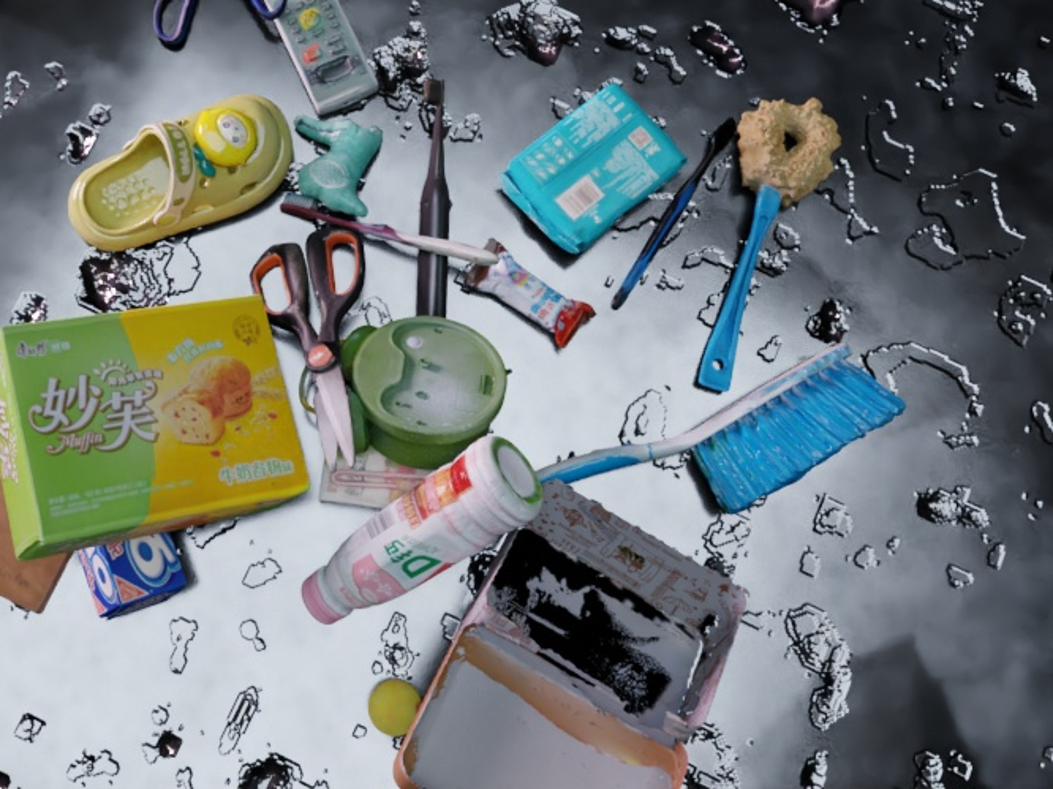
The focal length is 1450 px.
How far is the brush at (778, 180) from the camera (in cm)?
117.0
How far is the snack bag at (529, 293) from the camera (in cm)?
115.7
